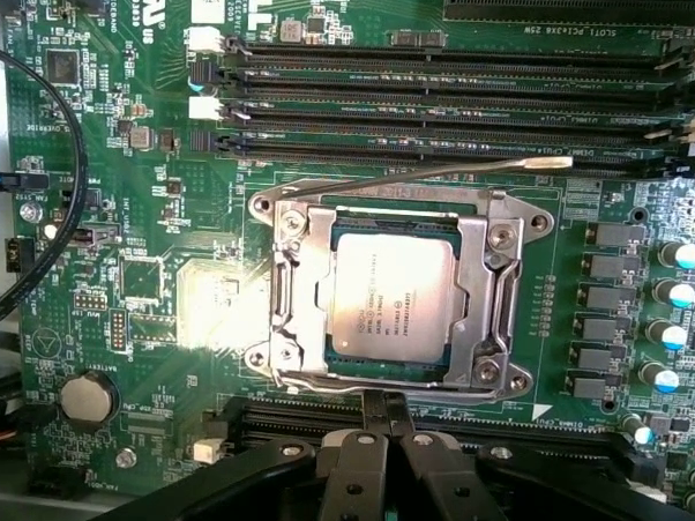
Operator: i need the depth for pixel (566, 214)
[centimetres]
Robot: Around 15.0 cm.
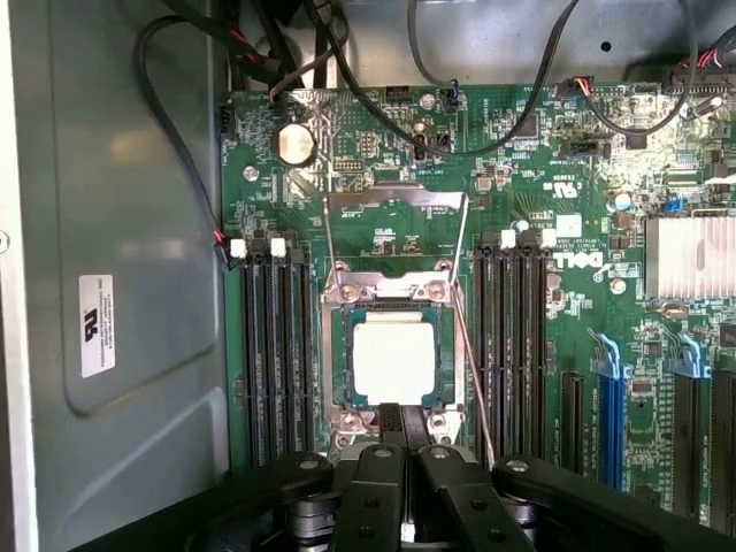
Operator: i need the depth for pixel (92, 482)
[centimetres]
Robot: Around 13.5 cm.
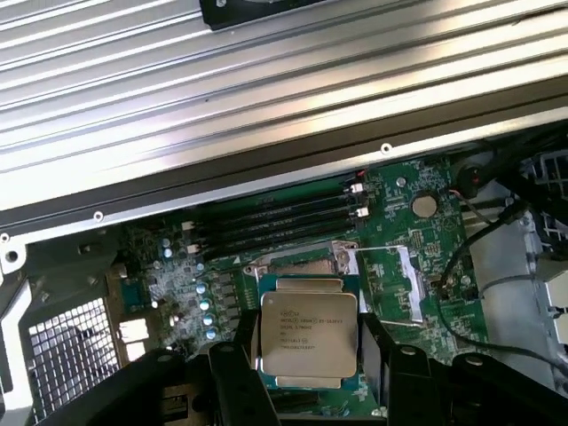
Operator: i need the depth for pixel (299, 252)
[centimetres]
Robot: Around 30.6 cm.
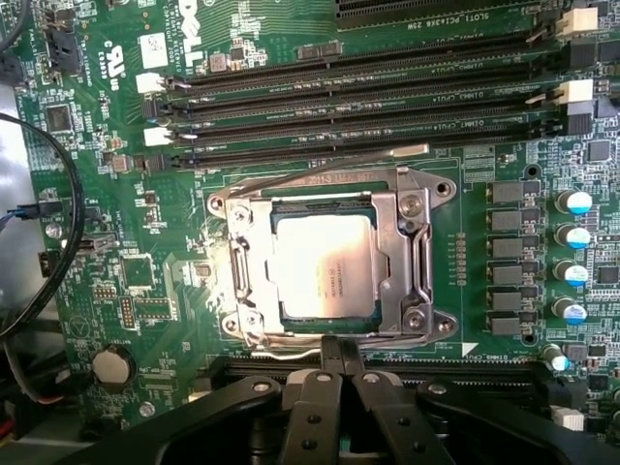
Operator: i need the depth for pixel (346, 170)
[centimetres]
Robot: Around 15.2 cm.
